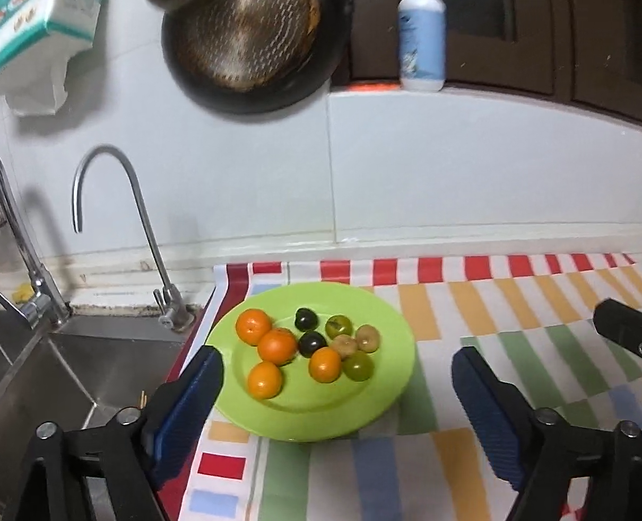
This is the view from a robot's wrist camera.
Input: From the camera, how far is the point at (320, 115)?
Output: about 36.9 cm
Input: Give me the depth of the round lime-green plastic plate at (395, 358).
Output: about 30.4 cm
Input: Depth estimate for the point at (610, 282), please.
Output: about 37.1 cm
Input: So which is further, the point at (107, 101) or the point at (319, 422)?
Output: the point at (107, 101)
